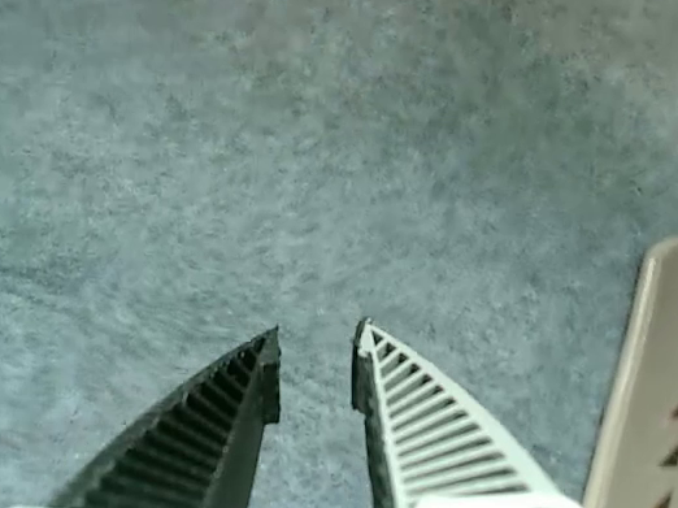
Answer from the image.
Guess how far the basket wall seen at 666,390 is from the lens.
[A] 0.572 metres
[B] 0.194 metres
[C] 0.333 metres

B

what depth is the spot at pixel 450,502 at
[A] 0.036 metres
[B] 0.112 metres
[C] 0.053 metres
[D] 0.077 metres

D

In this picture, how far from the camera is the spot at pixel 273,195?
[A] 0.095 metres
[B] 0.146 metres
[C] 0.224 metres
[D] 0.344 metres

C

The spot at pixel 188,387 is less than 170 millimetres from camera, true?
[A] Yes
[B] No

A

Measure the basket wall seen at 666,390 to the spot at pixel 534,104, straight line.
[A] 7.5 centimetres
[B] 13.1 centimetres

B

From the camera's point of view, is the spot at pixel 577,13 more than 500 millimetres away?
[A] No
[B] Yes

A

